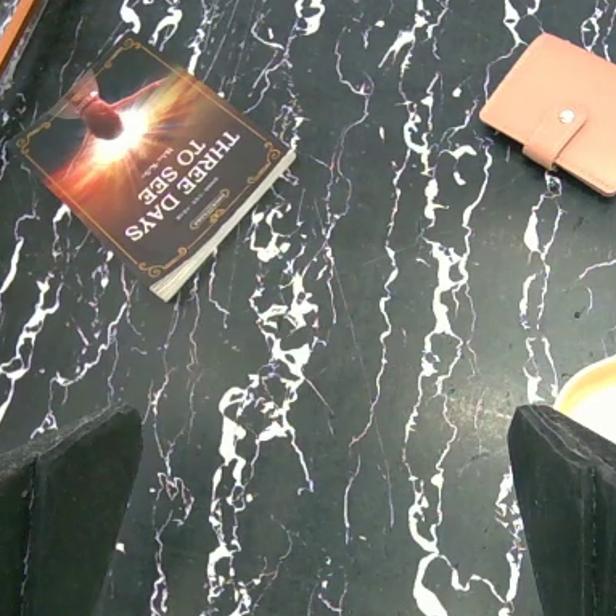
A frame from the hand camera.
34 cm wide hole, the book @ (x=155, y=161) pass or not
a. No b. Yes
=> b
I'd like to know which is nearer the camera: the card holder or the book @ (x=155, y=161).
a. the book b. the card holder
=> b
